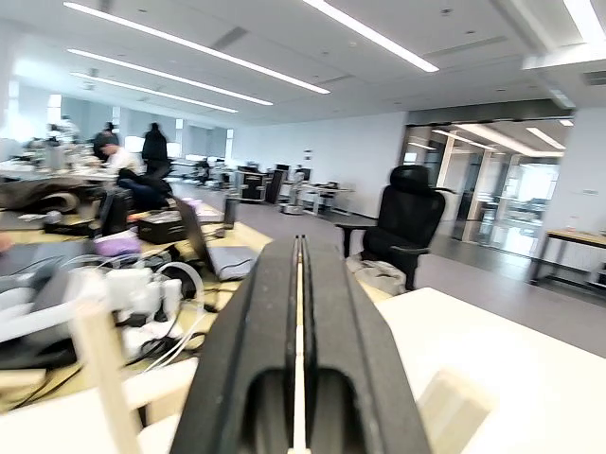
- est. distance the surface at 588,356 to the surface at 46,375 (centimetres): 114.6
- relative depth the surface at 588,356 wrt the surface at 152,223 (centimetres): -45.9
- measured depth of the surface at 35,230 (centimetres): 113.0
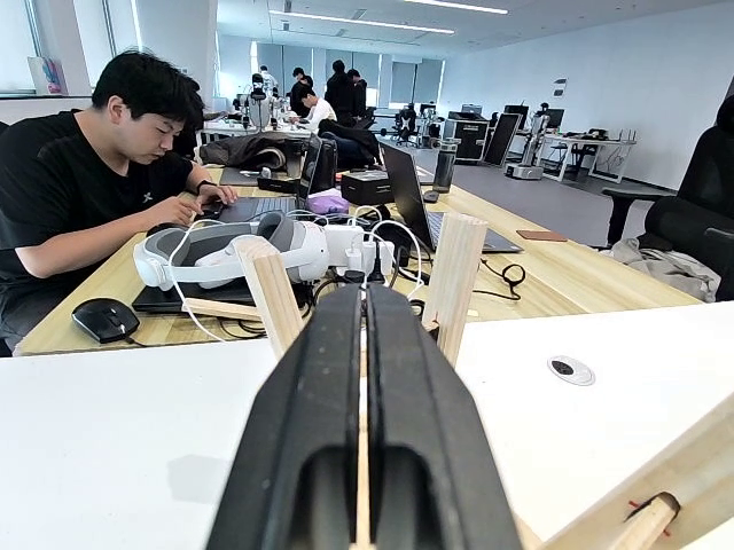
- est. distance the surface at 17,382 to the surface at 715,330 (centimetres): 102.6
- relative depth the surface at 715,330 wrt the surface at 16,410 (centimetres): 24.3
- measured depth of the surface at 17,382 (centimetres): 39.2
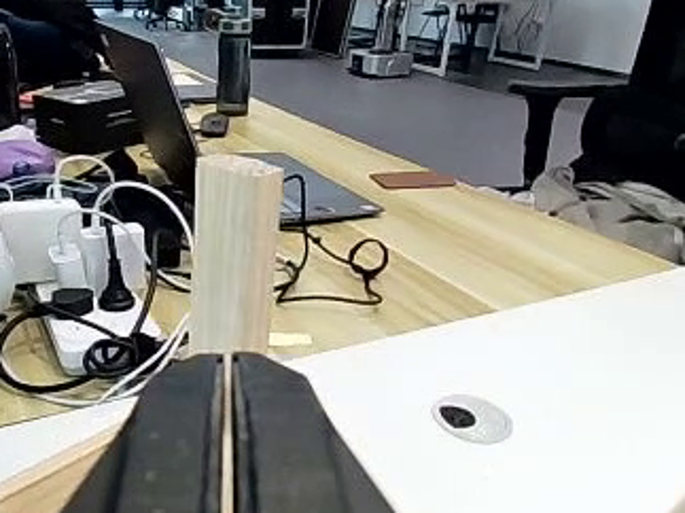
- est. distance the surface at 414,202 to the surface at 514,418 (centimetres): 56.0
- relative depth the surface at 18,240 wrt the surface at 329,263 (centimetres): -21.7
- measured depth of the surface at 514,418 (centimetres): 52.4
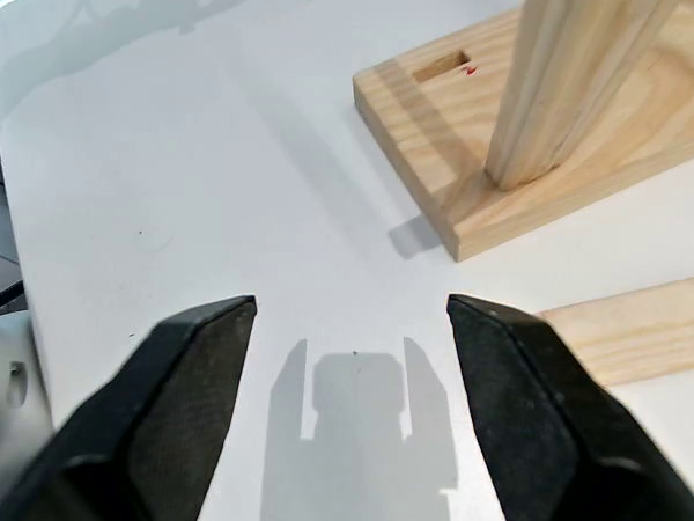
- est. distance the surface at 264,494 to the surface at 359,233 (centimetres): 14.1
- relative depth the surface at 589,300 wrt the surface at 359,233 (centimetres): -3.9
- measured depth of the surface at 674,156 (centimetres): 18.7
